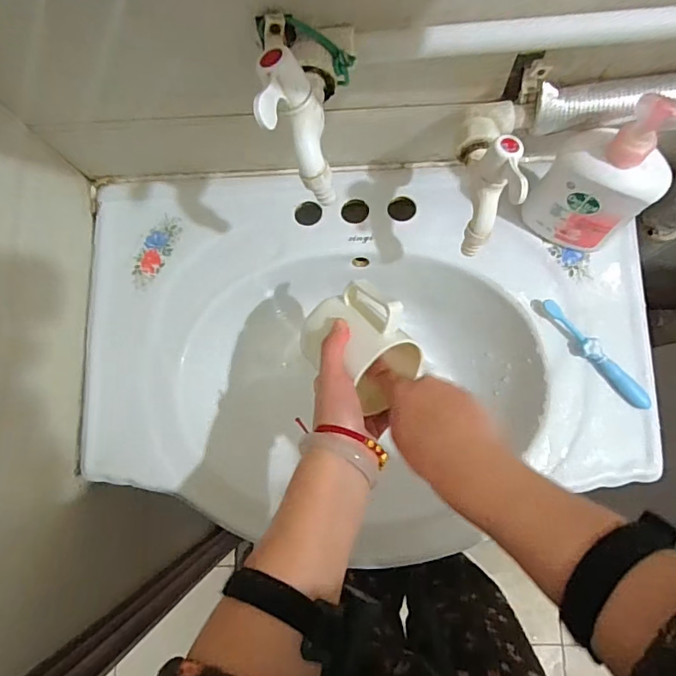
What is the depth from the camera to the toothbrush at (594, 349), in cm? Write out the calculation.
Edge pixels: (542, 301), (649, 409)
True size across the line of sight ≈ 15.5 cm
Apparent size = √((649 - 542)² + (409 - 301)²) = 152 px
Focal length ≈ 490 px
Distance from the camera = focal length · true size / apparent size = 490 · 15.5 / 152 = 50.0 cm
